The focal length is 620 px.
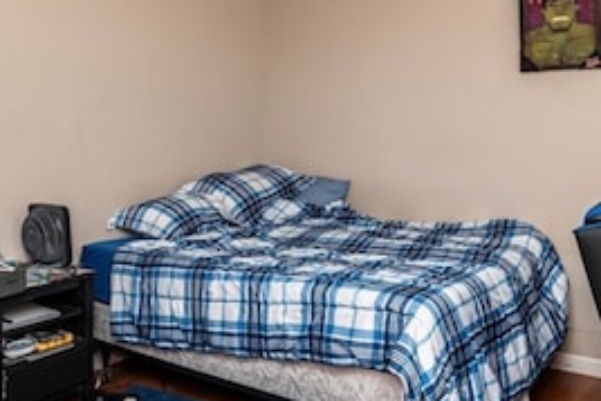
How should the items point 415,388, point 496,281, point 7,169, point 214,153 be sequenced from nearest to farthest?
point 415,388 < point 496,281 < point 7,169 < point 214,153

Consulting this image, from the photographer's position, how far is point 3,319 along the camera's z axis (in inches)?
113

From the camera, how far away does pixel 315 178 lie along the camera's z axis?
430 centimetres

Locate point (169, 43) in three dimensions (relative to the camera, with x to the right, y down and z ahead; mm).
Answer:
(-803, -1005, 3946)

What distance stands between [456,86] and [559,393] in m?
1.80

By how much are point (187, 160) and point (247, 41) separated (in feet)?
3.32

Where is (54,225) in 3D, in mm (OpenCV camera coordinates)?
(-1155, 92, 3209)

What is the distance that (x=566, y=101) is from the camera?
10.9ft

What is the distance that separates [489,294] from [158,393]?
68.5 inches

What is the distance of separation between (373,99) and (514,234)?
142cm

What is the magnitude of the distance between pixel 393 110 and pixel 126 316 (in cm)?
200

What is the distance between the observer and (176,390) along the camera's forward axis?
337cm

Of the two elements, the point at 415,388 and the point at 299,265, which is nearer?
the point at 415,388

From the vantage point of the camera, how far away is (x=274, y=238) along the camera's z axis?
141 inches

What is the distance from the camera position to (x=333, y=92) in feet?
14.2

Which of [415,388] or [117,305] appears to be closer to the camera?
[415,388]

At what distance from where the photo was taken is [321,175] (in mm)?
4440

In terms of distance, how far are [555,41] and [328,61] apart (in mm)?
1605

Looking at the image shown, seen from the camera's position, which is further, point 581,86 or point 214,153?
point 214,153

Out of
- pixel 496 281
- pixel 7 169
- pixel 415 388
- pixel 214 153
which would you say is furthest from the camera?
pixel 214 153

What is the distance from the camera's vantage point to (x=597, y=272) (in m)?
1.76

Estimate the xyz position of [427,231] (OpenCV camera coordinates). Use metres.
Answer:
(0.73, 0.16, 3.49)

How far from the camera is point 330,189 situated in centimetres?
411
